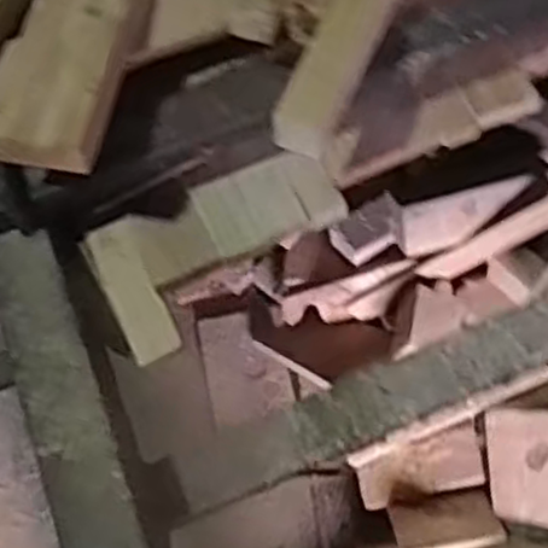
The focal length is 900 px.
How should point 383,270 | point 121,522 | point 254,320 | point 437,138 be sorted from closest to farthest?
point 121,522, point 437,138, point 383,270, point 254,320

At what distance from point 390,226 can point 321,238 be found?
0.128 metres

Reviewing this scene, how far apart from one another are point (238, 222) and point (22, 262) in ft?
0.565

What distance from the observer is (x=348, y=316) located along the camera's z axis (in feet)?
4.540

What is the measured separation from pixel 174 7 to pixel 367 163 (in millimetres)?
207

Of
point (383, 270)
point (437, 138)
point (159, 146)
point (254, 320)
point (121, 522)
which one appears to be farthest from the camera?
point (254, 320)

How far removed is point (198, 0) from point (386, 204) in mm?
664

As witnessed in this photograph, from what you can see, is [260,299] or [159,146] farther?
[260,299]

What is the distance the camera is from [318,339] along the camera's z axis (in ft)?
4.629

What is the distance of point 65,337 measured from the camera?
64.8 cm

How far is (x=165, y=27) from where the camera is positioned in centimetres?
68.1

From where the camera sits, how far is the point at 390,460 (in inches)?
51.89

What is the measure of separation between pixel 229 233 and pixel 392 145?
0.530 feet

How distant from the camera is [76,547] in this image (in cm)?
59.7

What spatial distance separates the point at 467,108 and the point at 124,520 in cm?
44.0

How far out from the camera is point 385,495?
4.301ft

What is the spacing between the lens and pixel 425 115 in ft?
2.505

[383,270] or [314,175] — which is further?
[383,270]

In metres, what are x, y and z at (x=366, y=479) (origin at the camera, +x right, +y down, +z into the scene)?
(0.135, 0.300, 1.323)

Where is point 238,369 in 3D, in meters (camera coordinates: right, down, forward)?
(-0.057, 0.153, 1.455)

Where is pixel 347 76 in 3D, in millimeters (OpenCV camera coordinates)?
(52, -140, 629)

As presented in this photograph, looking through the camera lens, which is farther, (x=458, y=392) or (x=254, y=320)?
(x=254, y=320)

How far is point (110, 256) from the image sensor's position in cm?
75.2
